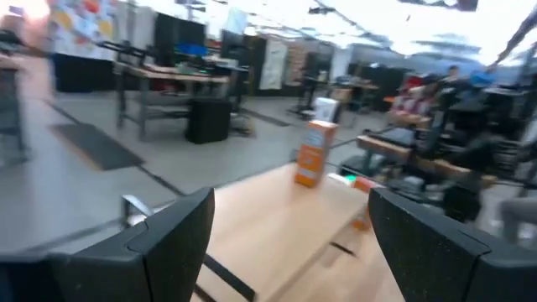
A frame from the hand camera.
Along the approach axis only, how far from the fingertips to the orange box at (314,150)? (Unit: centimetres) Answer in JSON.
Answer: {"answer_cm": 38.1}
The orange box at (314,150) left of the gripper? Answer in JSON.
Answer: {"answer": false}
